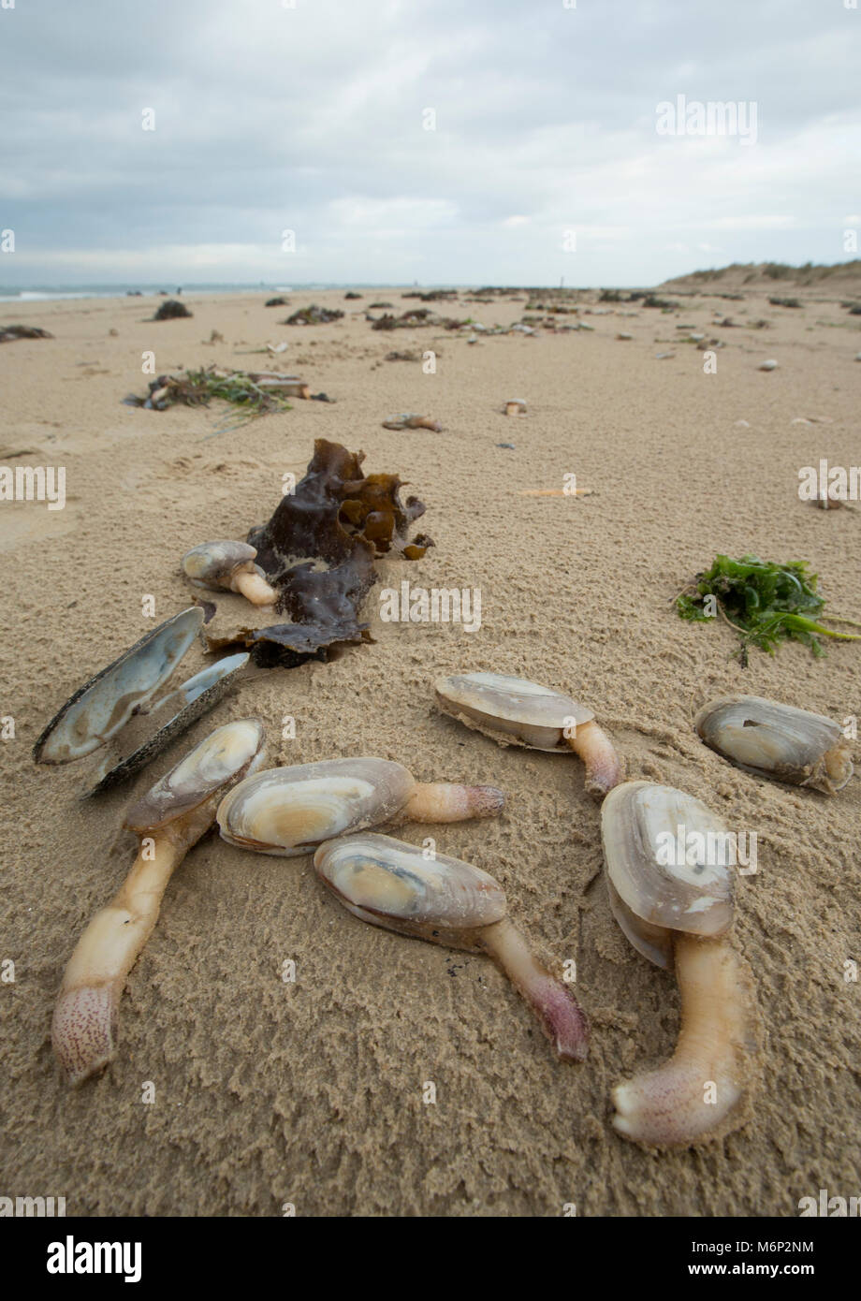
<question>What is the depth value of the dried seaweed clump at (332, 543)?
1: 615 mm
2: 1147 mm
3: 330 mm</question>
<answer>1</answer>
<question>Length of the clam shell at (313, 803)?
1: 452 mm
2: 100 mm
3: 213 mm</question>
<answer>2</answer>
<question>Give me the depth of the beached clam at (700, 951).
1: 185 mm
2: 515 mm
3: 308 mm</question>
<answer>3</answer>
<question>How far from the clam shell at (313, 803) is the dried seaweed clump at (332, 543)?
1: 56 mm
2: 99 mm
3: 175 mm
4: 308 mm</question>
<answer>4</answer>
